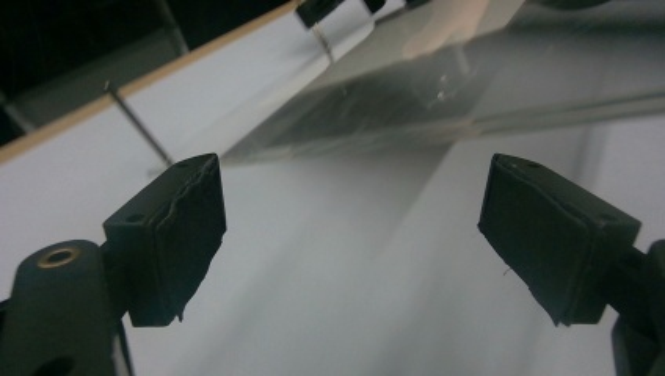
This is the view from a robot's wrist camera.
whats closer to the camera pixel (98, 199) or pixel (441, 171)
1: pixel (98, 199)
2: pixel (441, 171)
2
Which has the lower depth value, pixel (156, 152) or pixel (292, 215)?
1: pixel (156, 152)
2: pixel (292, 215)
2
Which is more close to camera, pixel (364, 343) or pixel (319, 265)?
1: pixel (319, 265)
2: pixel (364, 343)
2
